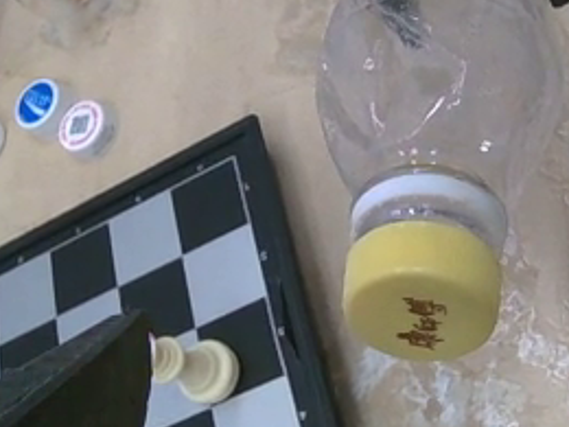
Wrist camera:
Scanning the photo bottom row first and moving up, which gets encountered later, the yellow cap located at (423,285) or the bottle located at (440,62)?
the bottle

Which would take less wrapping paper to cover completely, the yellow cap located at (423,285) or the bottle located at (440,62)?
the yellow cap

Plotting raw top-origin pixel (x, y) centers on a standard y-up chart, which point sits nearer the chart's top, the yellow cap located at (423,285) or the bottle located at (440,62)?
the yellow cap

